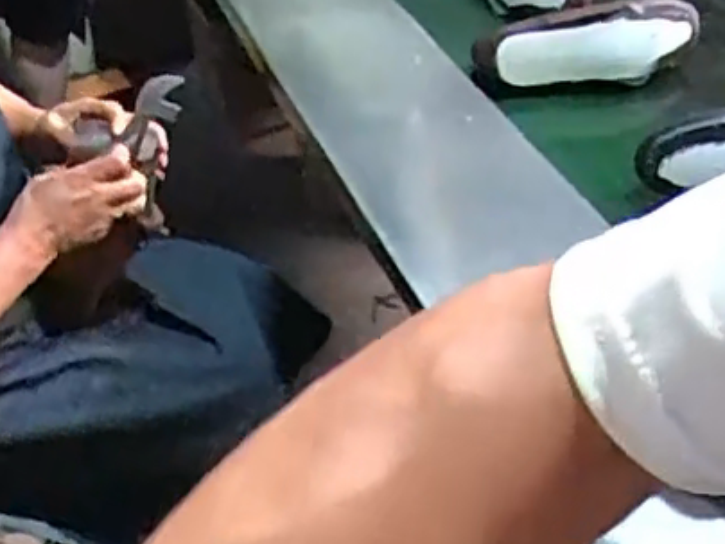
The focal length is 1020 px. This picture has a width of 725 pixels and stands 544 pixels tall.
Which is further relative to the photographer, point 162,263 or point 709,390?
point 162,263

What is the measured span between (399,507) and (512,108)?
1046 millimetres

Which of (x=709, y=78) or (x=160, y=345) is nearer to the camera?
(x=160, y=345)

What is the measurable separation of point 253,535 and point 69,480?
91.9 cm

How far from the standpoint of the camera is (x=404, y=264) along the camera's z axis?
1037mm

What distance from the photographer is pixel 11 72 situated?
7.028 feet

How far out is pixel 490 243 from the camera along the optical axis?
3.517ft

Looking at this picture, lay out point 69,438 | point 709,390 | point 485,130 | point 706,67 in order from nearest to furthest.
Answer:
point 709,390, point 69,438, point 485,130, point 706,67

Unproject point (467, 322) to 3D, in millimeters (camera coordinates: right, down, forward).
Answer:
(29, 14, 284)

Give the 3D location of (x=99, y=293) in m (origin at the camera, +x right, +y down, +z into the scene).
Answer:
(-0.298, 0.024, 1.160)

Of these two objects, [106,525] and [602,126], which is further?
[602,126]

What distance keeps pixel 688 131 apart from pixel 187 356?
60.2 centimetres

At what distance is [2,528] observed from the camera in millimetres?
1126

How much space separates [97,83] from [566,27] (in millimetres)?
1395

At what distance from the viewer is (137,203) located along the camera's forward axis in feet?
3.433

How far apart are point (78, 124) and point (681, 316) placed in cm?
90.1

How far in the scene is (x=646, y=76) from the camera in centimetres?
133.4

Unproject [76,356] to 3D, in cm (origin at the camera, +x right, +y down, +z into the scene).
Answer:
(-31.2, 9.1, 112.3)

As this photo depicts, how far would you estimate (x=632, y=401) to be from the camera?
26.4cm

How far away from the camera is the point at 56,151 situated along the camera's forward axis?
1050 millimetres

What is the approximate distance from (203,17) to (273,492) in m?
1.960

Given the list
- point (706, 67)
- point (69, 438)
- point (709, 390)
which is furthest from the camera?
point (706, 67)

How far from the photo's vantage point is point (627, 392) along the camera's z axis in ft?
0.867
